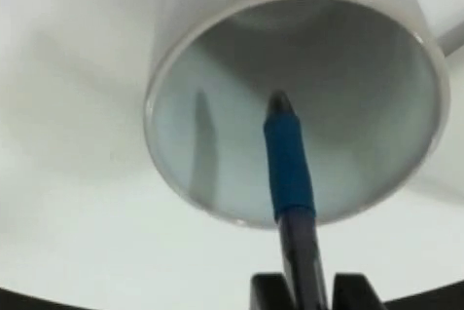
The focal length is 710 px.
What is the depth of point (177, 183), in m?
0.23
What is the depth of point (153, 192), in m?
0.40
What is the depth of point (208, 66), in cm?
27.1
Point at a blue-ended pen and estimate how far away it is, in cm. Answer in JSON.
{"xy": [282, 127], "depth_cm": 20.5}
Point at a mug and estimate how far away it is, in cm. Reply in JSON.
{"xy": [291, 15], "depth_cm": 30.8}
